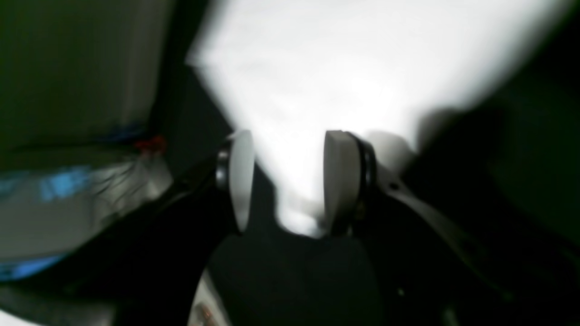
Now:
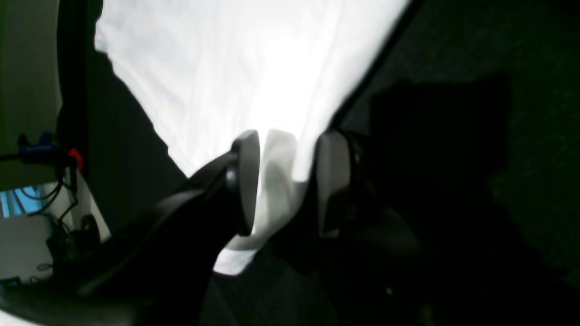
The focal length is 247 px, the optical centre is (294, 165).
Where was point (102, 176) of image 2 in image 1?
[187, 160]
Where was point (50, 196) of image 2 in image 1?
[127, 171]
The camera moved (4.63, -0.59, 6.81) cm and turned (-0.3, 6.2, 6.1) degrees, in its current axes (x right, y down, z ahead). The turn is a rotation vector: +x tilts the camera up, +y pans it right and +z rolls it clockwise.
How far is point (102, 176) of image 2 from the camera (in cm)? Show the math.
Match in image 1: (187, 160)
Lens distortion: small
Without the rotation = (187, 160) rotated by (0.3, -6.2, -6.1) degrees = (154, 172)
Shift in x = 154 − 102 = 52 px
Pixels from centre = 154 − 294 = -140 px
Depth = (focal length × move right − pixels from centre × move ahead) ÷ shift = (247 × 4.63 − (-140) × 6.81) ÷ 52 = (1143.61 − (-953.4)) ÷ 52 = 2097.01 ÷ 52 = 40.3 cm
